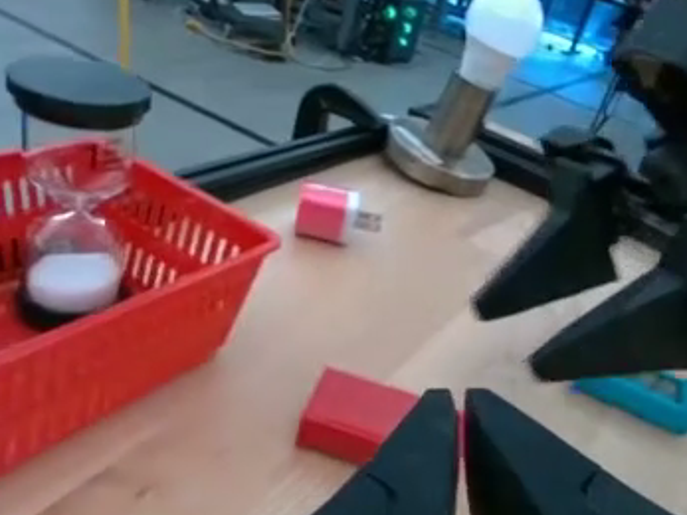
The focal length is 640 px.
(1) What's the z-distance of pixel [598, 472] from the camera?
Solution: 7.0 cm
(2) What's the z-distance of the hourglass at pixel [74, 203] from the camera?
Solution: 24.9 cm
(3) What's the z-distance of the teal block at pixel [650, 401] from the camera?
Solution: 29.8 cm
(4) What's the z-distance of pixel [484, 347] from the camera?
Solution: 32.7 cm
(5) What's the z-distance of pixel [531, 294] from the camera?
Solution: 26.6 cm
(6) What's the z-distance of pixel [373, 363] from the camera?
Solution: 29.4 cm
